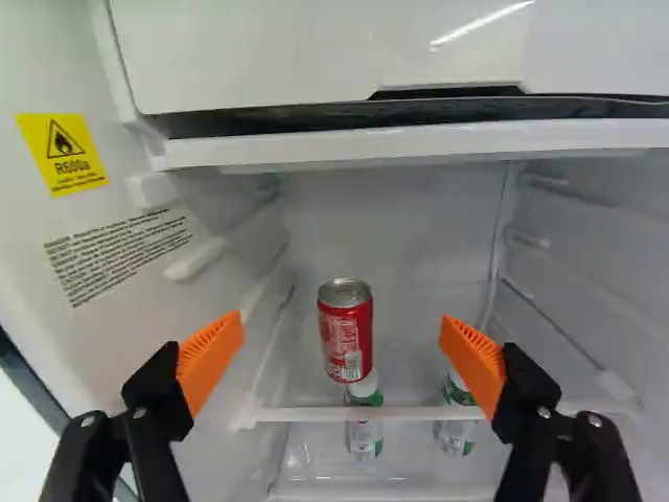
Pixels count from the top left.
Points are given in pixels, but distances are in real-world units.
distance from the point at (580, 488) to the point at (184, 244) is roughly 24.6 cm
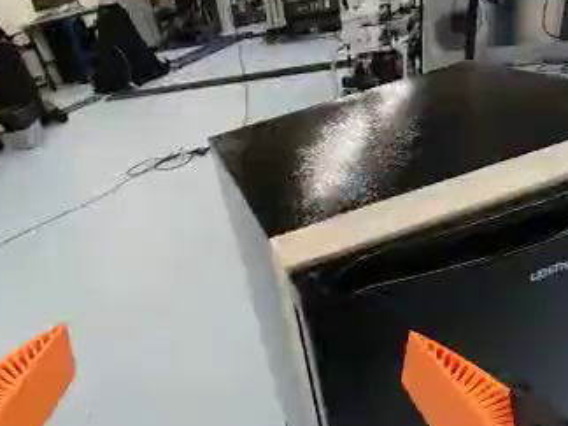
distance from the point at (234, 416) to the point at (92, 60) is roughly 558.6 cm
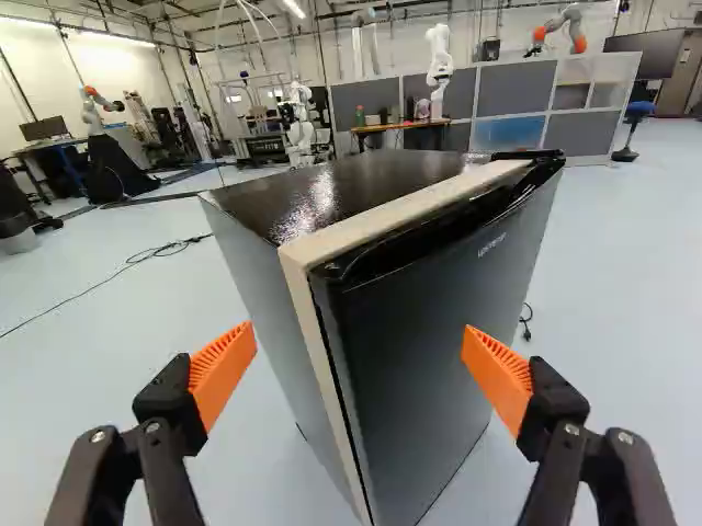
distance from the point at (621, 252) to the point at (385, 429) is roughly 206.8 cm
